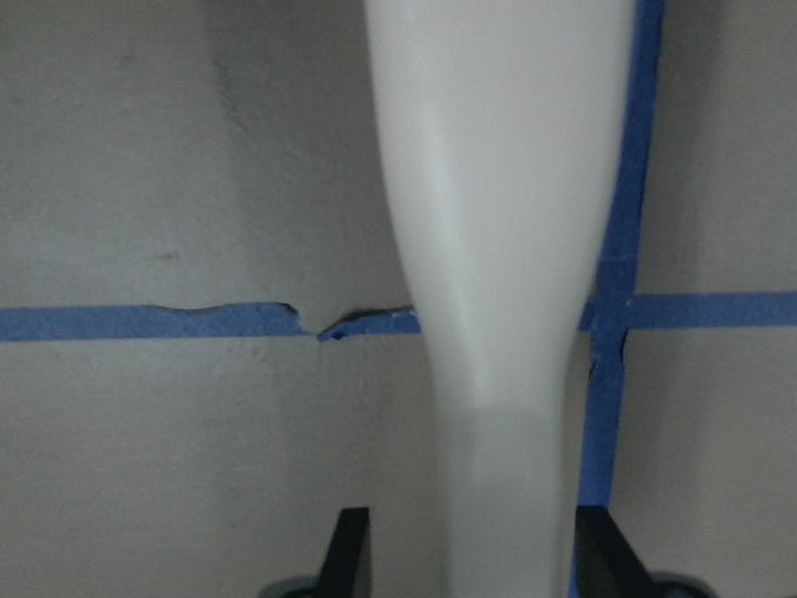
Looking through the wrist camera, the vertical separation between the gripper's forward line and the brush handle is 10.0 cm up.
